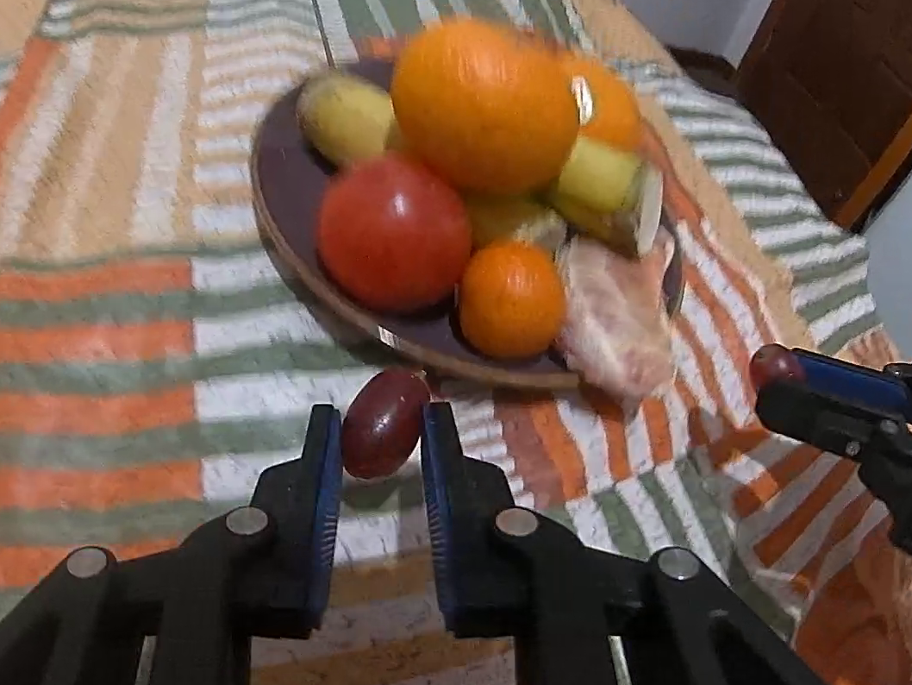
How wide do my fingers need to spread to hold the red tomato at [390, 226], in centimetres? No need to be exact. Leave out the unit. 5
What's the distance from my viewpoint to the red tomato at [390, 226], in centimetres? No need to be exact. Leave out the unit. 15
